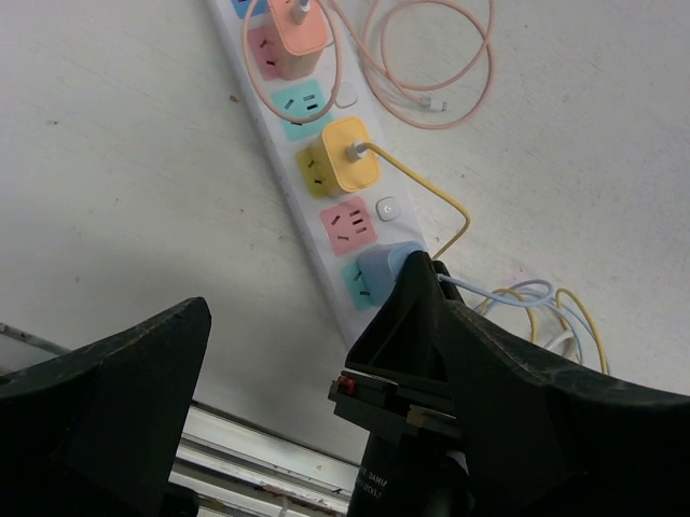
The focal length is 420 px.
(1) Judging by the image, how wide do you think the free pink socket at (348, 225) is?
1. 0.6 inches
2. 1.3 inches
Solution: 2
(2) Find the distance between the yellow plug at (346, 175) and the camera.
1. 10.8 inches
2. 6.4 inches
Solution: 1
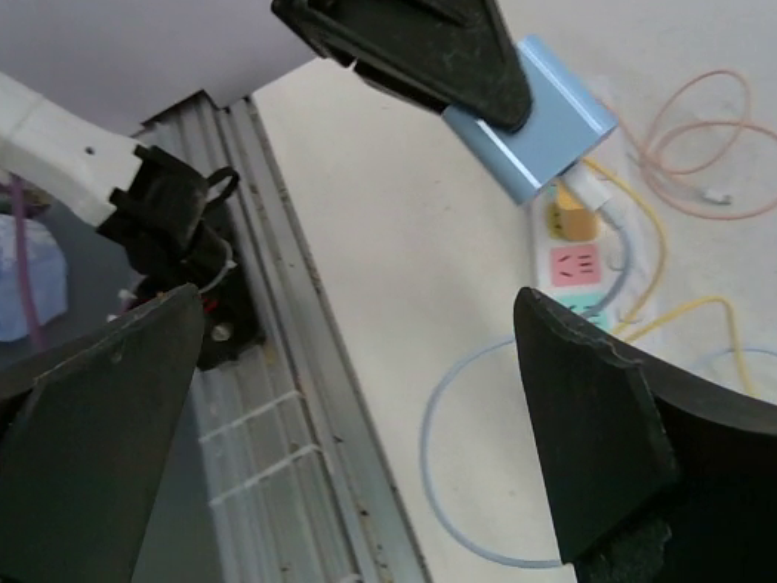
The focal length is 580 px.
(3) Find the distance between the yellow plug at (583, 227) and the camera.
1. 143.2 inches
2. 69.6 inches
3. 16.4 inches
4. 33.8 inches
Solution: 3
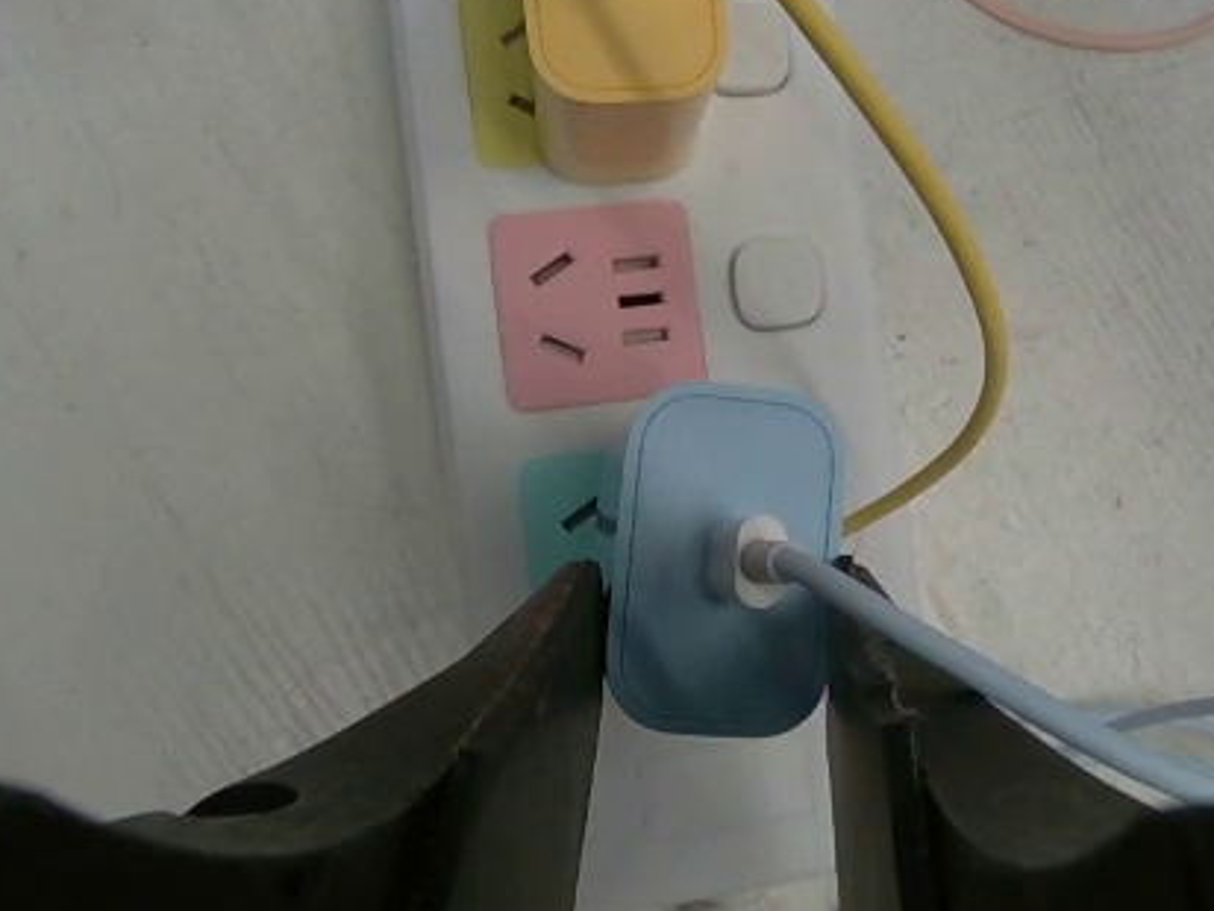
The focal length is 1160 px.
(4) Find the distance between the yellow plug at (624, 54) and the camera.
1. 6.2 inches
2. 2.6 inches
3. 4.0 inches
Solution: 1
